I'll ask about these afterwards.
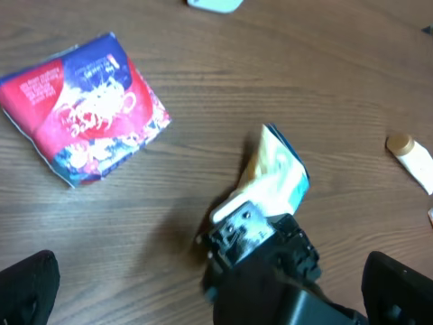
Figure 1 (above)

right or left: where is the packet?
Left.

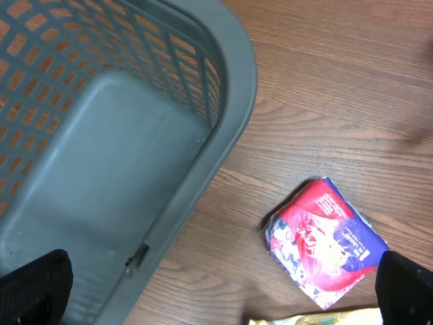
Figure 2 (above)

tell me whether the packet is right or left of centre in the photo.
Right.

